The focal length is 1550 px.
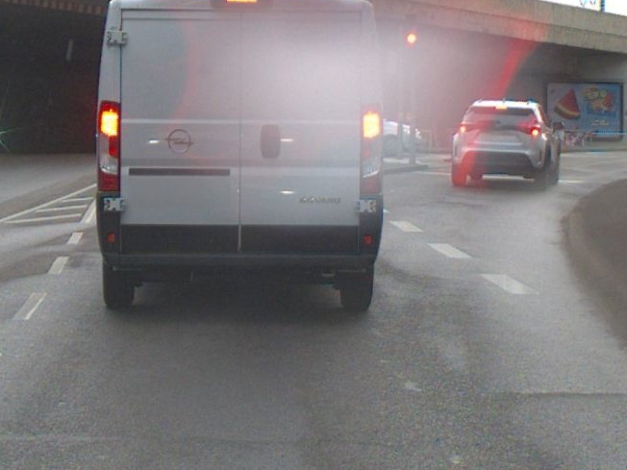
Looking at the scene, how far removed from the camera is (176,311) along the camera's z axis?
1097cm

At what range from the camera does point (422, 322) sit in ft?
35.2

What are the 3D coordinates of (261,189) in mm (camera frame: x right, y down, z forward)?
(-368, -301, 10828)

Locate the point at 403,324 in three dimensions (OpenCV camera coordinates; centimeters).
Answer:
(61, 57, 1073)

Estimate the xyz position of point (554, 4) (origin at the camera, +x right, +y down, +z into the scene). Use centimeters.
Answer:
(1073, -984, 6958)

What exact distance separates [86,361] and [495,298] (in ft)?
14.1

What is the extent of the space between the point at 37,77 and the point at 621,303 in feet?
225

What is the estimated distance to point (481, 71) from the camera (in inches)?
3037

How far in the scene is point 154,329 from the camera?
1034 cm

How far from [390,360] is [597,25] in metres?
66.1

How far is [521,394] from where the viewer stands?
8.21 metres

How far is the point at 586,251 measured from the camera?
49.8ft

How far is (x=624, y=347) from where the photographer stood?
9852 millimetres

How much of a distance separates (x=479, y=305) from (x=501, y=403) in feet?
12.9

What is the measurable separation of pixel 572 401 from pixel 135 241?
371 cm

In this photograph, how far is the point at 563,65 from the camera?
250 ft

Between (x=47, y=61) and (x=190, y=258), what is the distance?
66.9m

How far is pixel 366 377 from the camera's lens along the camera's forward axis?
865cm
